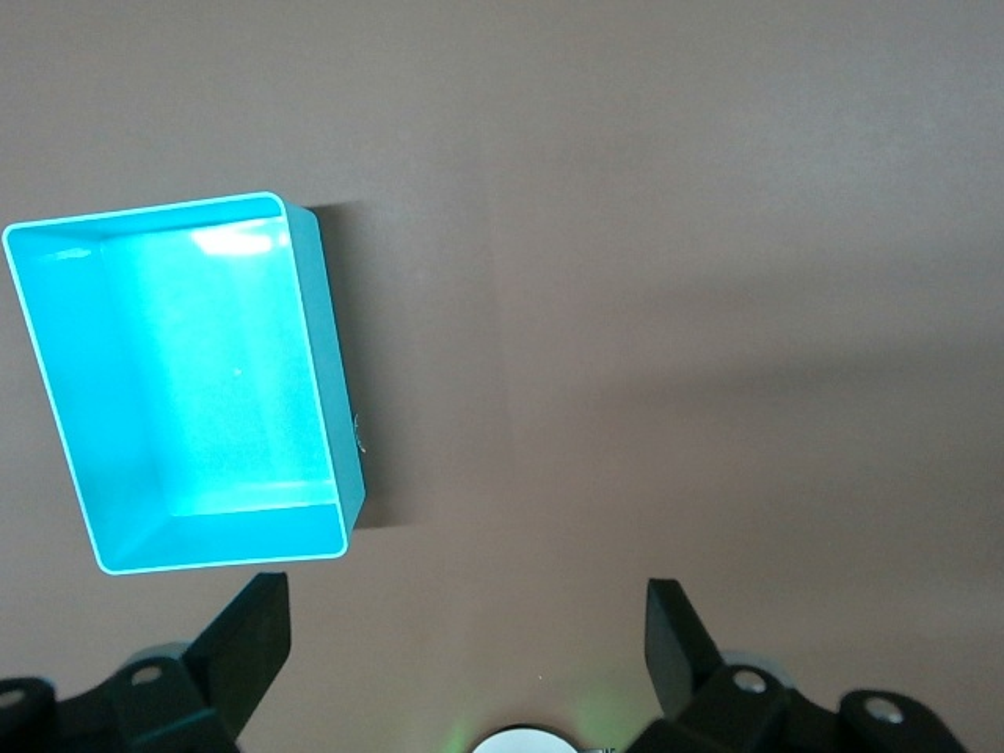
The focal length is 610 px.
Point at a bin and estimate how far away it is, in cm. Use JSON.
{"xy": [338, 392], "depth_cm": 58.8}
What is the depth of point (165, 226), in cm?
56.4
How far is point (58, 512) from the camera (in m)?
0.664
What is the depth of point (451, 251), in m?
0.584
